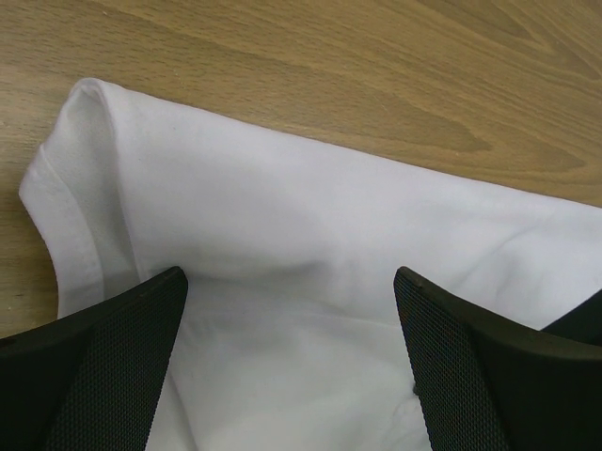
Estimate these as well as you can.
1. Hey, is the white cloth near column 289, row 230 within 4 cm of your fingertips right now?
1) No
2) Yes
2) Yes
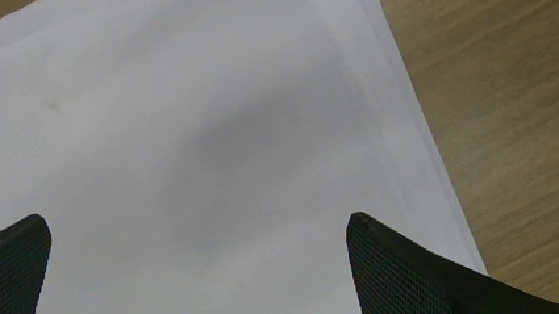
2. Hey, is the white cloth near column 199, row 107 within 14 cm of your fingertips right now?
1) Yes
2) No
1) Yes
